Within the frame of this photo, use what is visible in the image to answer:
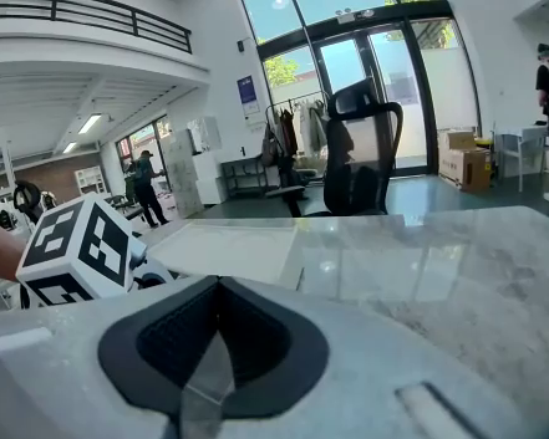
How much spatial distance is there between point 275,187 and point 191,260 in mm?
3004

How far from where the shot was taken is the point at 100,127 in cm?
294.2

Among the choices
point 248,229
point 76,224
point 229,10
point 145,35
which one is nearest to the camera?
point 76,224

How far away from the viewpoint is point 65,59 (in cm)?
66.9

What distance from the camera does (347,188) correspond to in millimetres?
1013

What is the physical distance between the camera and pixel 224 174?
328.8 cm

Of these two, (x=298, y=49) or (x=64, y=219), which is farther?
(x=298, y=49)

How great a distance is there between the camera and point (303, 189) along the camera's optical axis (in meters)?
1.17

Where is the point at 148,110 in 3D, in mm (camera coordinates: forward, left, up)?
(3368, 2968, 2643)

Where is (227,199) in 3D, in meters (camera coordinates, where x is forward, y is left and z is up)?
(3.435, 0.875, 0.363)

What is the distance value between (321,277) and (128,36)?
3167mm

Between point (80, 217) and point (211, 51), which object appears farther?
point (211, 51)

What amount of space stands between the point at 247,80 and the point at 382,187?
3.04 metres

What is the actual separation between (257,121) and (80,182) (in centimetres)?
503.0

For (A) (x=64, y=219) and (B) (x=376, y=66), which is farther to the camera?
(B) (x=376, y=66)

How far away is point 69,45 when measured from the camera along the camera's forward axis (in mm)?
637

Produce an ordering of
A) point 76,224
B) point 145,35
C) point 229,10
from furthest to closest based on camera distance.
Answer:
point 229,10 > point 145,35 > point 76,224

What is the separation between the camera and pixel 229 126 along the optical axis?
309.3 cm

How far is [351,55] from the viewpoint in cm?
232.1

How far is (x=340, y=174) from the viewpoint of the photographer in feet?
3.44

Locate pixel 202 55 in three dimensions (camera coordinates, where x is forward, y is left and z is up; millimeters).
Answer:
(2607, 1234, 3186)

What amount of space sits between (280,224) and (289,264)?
27.7 centimetres

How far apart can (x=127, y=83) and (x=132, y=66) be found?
3.727 ft
